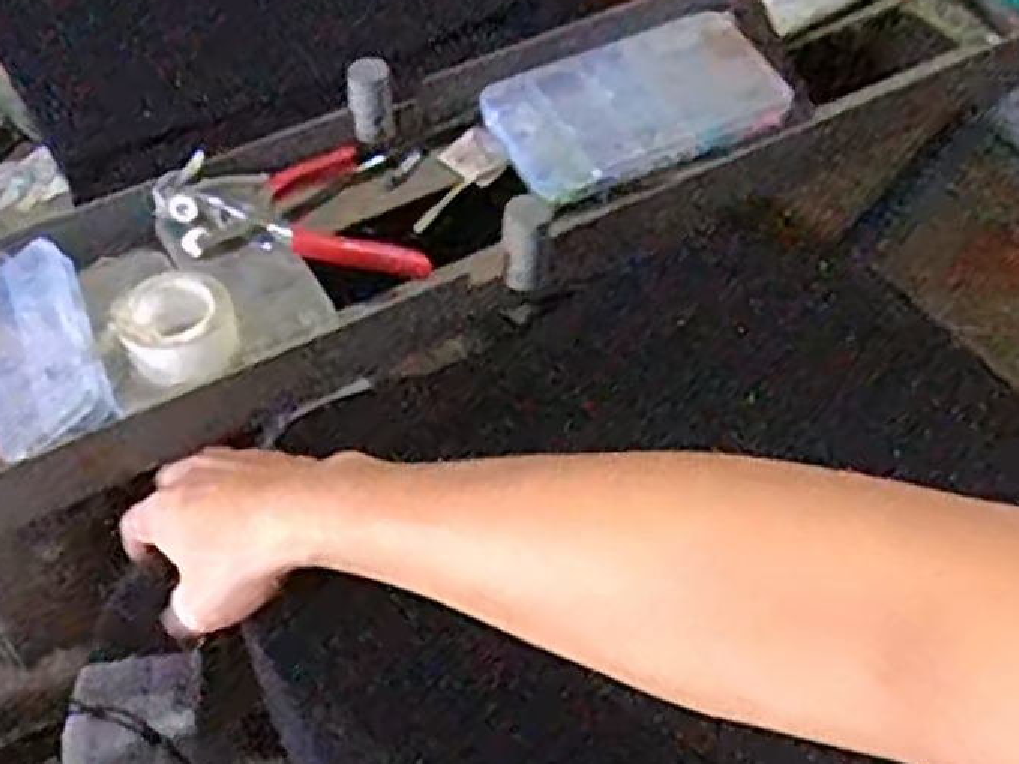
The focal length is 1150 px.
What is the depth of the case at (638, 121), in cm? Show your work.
Edge pixels: (505, 152), (767, 60)
Real size ≈ 18.2 cm
Apparent size = sqrt((767 - 505)^2 + (152 - 60)^2) = 278 px
Distance from the camera = focal length * real size / apparent size = 1150 * 18.2 / 278 = 75.3 cm
